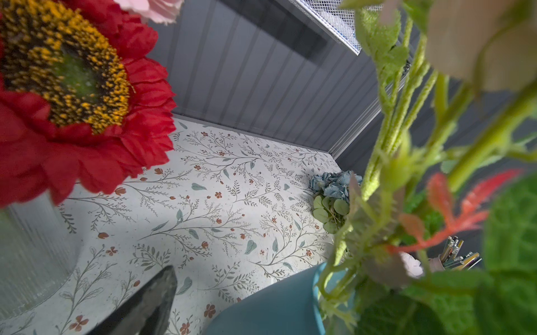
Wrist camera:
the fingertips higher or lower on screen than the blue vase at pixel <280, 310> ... higher
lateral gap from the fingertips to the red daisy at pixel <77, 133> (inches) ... left: 3.1
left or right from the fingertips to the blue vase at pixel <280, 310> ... right
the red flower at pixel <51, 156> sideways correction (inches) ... left: 3.0
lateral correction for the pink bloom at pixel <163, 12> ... left
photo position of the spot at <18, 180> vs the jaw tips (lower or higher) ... higher
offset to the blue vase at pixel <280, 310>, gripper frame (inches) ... right: 0.4 / down: 2.8 / forward: 0.9
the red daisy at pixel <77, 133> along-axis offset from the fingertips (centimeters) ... 1.6
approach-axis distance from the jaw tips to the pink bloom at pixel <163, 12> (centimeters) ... 7.1
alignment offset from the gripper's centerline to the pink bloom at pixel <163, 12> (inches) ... left: 2.3 / up: 4.5
